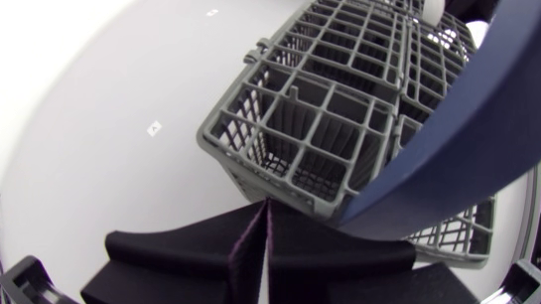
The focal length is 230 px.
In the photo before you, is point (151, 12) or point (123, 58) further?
point (151, 12)

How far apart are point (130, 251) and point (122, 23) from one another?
553 mm

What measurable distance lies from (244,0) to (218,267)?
42.7cm

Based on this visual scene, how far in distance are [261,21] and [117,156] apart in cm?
28.6

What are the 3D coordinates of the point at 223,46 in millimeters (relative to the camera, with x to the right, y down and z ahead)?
(-68, -151, 293)

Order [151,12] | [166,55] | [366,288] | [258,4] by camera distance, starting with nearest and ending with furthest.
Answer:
[366,288]
[166,55]
[258,4]
[151,12]

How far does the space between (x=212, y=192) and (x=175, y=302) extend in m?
0.187

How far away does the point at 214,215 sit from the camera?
0.673 ft

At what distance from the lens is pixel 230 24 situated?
31.3 centimetres

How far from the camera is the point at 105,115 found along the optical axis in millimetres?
265

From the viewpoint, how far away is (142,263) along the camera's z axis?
37 mm

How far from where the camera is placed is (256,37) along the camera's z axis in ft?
0.969

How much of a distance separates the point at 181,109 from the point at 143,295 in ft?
0.824

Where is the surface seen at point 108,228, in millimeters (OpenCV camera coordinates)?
(-190, 91, 204)

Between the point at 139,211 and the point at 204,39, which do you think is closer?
the point at 139,211

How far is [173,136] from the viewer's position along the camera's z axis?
24.1 cm

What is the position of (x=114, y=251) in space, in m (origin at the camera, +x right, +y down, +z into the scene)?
(-0.034, 0.022, 0.037)

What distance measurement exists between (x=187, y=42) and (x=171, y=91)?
0.100 meters

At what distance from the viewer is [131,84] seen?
28.2 cm

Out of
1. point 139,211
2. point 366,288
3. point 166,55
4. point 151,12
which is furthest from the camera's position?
point 151,12

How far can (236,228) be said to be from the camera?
0.067 m

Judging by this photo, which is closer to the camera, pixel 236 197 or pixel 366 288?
pixel 366 288

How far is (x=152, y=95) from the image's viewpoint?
269mm
